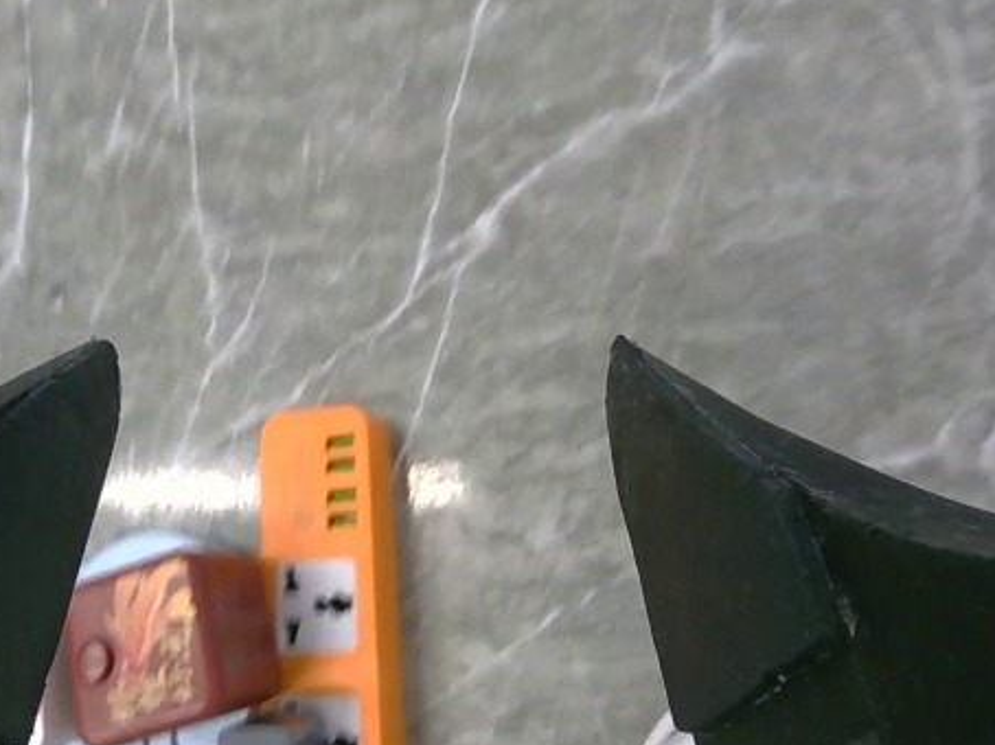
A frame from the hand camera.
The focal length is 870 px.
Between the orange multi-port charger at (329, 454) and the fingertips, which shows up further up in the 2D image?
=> The fingertips.
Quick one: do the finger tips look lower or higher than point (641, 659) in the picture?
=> Higher.
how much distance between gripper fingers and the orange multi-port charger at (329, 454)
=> About 21.7 cm.
